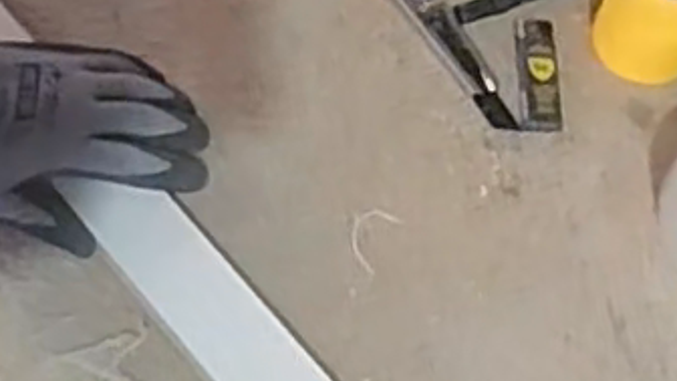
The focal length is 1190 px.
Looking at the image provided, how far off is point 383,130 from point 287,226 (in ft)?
0.305

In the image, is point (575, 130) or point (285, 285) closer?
point (285, 285)

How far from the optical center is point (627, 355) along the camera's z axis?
2.209 ft

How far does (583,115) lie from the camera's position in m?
0.750

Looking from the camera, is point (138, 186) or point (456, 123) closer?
point (138, 186)

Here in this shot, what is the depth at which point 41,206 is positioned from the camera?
2.139ft

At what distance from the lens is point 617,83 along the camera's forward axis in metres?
0.769

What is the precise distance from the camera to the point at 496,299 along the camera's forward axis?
2.239ft

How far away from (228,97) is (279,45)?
5.3 centimetres

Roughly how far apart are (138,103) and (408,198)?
0.168m

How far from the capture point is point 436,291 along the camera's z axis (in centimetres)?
68.0

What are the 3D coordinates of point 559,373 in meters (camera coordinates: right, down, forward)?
(0.118, 0.099, 0.661)

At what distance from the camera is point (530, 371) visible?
2.162 ft

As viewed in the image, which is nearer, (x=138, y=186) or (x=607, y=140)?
(x=138, y=186)

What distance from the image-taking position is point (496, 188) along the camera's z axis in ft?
2.365

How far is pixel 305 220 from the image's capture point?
27.12 inches

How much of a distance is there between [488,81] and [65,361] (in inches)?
12.26

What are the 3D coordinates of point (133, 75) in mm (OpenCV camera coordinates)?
(-118, -66, 678)

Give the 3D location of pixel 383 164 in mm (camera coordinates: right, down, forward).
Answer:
(26, -16, 718)

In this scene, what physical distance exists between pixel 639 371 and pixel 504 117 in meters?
0.173

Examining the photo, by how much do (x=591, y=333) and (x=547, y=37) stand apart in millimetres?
200
